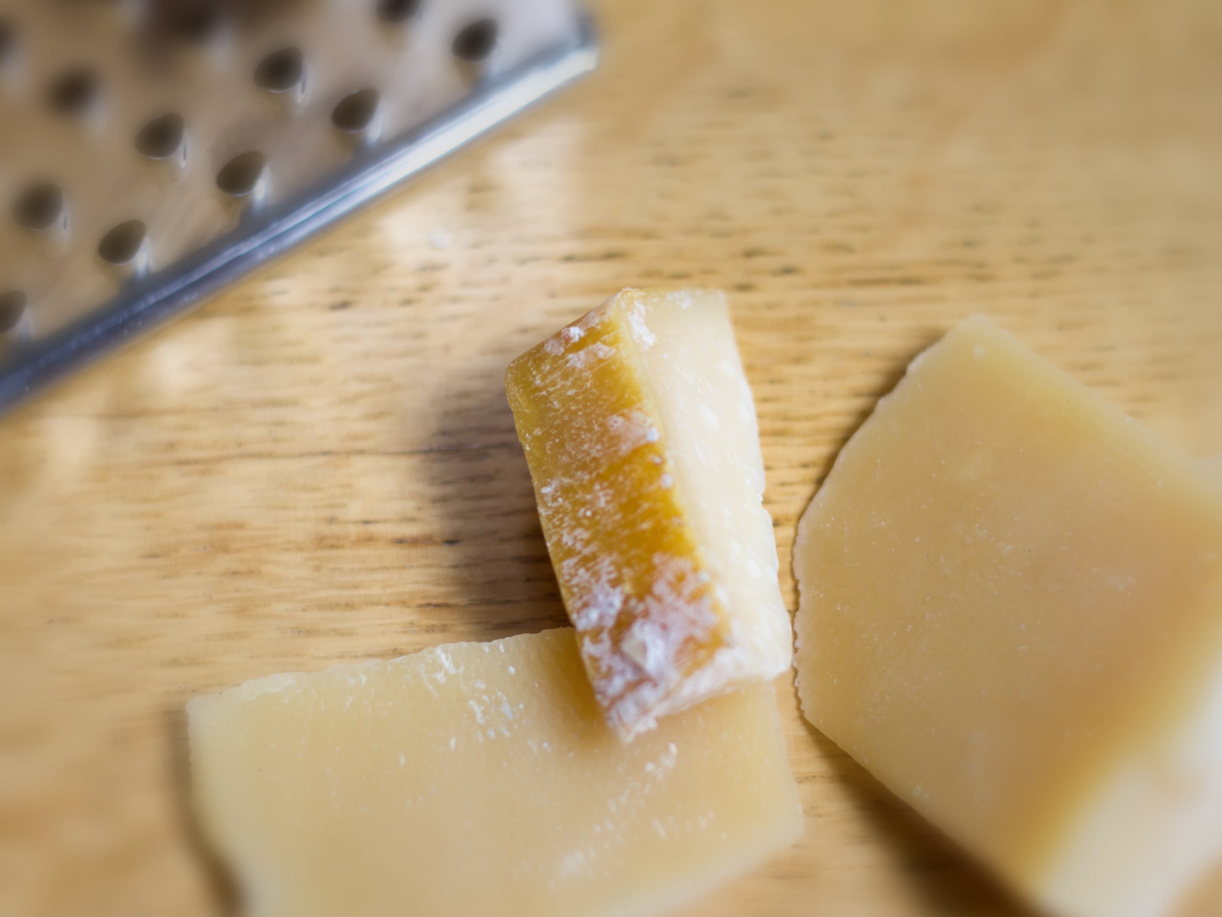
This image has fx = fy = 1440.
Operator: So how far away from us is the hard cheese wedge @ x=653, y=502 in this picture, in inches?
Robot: 5.2 in
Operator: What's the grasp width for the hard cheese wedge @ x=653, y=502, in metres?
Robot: 0.021 m
